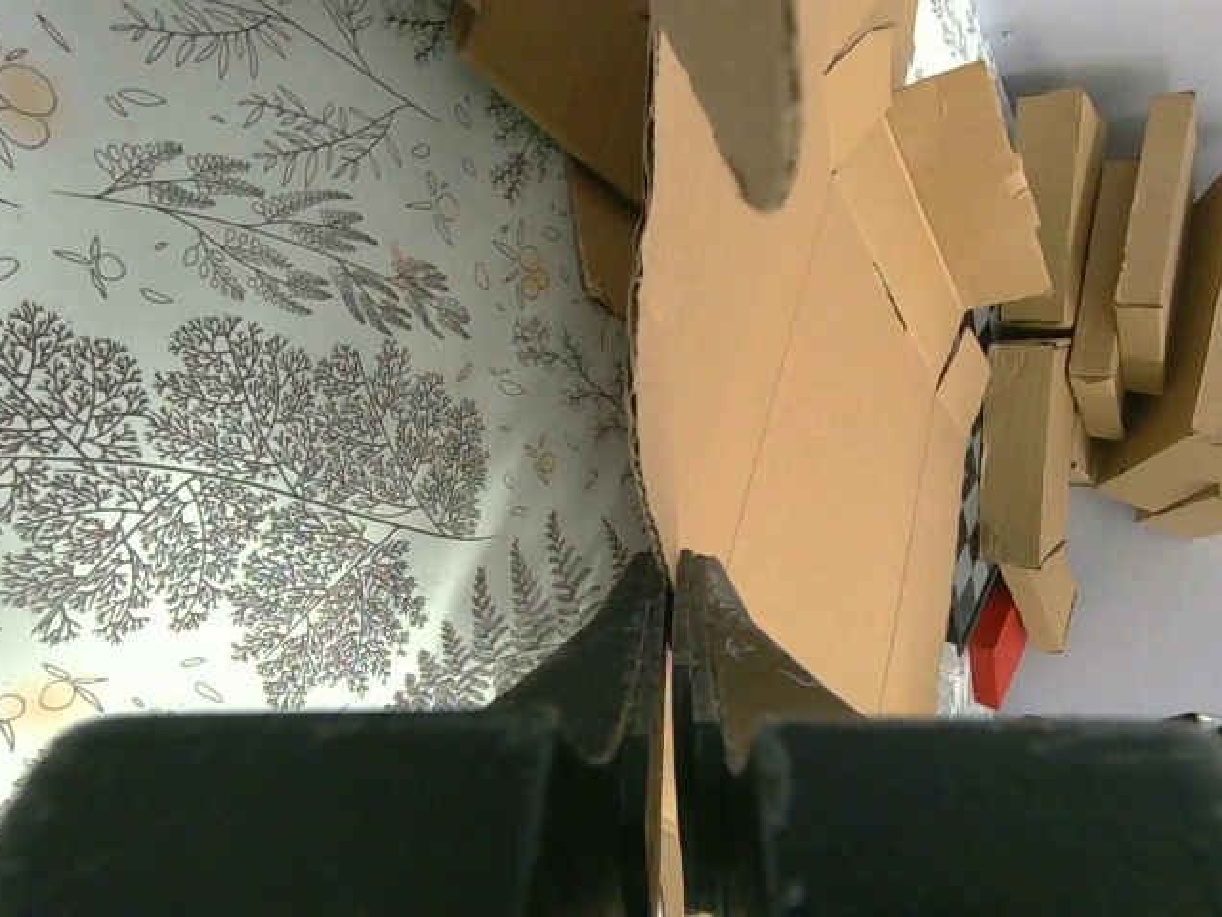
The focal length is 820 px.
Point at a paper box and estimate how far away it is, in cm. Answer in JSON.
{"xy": [1030, 396], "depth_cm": 63.5}
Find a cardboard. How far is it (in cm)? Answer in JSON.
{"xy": [1056, 119], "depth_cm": 63.7}
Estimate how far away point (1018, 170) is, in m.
0.456
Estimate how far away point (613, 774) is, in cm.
4.1
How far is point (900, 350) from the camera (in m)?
0.489
